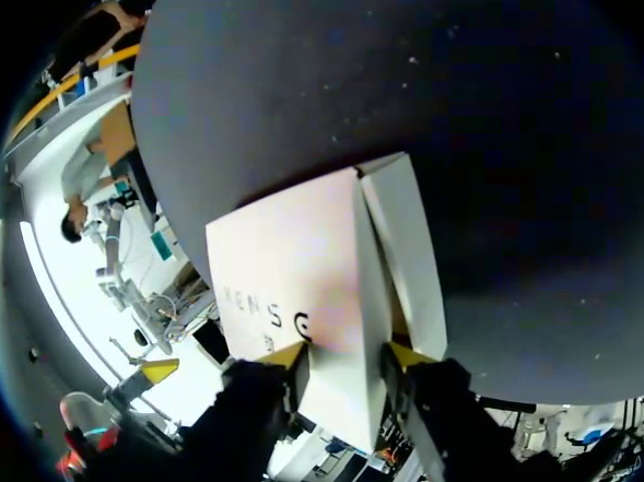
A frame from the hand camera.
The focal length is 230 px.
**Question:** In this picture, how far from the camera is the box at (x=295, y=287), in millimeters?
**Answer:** 110mm

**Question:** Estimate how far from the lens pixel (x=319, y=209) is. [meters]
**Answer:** 0.093m

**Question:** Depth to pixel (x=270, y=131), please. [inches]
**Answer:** 5.6in

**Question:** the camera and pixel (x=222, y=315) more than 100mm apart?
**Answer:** yes

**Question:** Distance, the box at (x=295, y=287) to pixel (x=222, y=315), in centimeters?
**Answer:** 15.1cm

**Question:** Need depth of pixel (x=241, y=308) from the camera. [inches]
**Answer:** 6.7in

